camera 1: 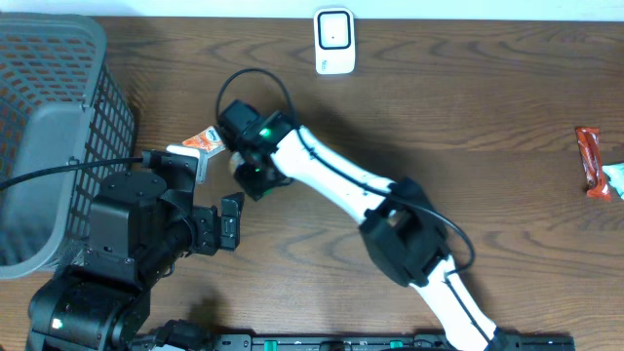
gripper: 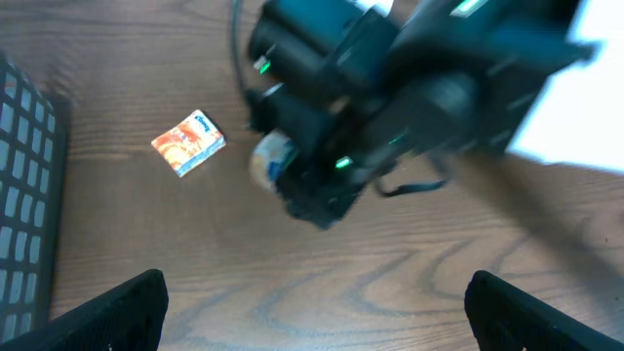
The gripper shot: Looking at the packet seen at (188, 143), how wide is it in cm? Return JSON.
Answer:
{"value_cm": 7.3}
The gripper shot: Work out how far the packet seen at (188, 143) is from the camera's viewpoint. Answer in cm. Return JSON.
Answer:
{"value_cm": 38.8}
